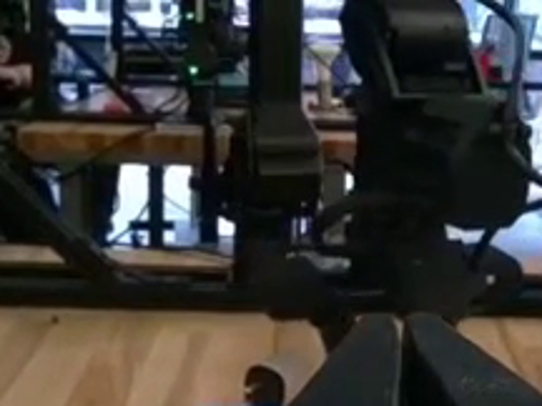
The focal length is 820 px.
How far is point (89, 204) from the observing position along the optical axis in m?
1.89

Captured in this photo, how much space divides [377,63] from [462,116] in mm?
66

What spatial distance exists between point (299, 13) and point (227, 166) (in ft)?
0.49

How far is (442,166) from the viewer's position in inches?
18.15

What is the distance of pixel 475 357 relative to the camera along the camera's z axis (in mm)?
88

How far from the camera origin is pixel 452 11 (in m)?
0.51

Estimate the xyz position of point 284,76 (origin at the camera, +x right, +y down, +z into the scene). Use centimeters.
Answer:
(1.3, -10.7, 69.3)

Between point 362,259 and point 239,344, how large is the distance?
178 mm

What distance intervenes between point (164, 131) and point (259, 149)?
3.556ft

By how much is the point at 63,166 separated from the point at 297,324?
1181mm

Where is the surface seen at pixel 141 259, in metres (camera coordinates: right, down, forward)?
(-0.130, 0.058, 0.849)

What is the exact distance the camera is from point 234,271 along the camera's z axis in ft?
2.48

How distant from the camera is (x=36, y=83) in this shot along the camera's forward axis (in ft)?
6.21

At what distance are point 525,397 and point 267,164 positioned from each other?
0.62m

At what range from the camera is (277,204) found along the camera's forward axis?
28.16 inches

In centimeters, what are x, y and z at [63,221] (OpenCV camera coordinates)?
(-18.4, 1.7, 75.0)

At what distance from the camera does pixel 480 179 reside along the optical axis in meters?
0.46

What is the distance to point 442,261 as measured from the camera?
0.51m
